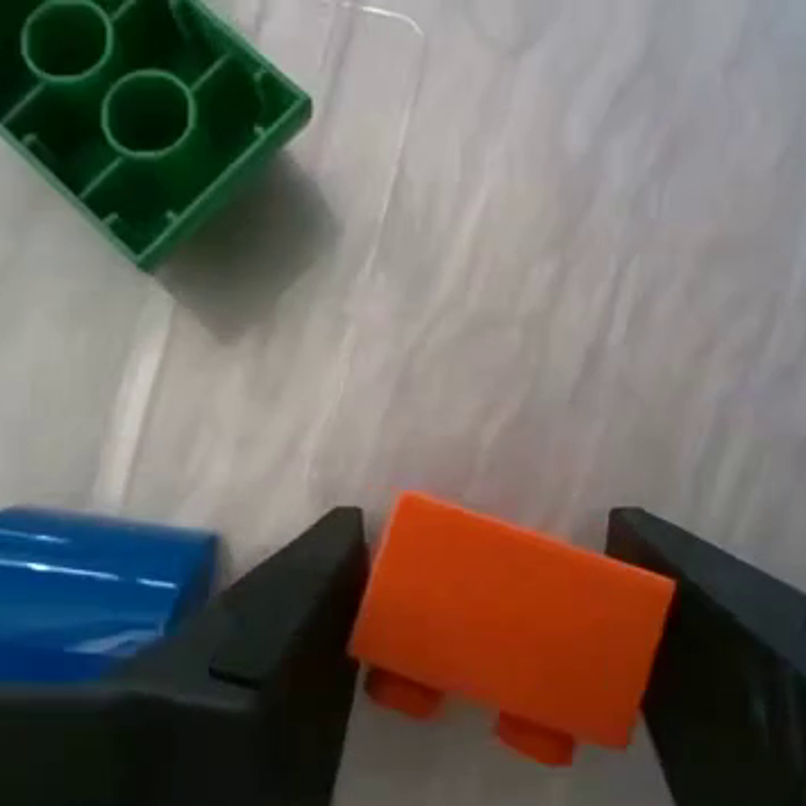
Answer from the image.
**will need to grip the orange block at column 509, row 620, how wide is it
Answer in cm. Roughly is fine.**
2 centimetres wide.

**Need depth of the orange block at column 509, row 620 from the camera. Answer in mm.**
Looks like 77 millimetres.

